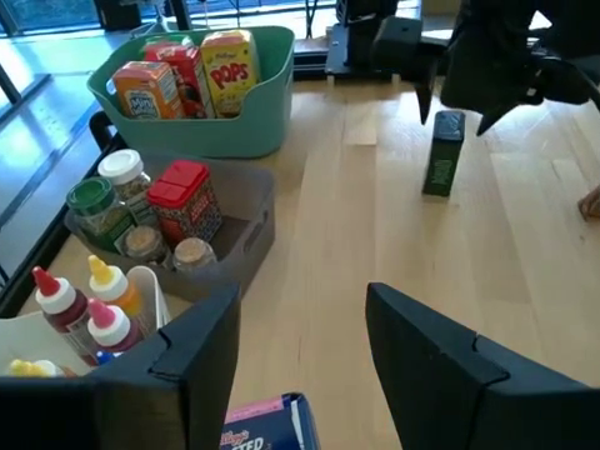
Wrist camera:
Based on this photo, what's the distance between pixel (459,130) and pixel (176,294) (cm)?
34.7 cm
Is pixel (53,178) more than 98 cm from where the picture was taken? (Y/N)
Y
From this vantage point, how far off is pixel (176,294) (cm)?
41.6 cm
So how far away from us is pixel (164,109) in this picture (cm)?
54.3 cm
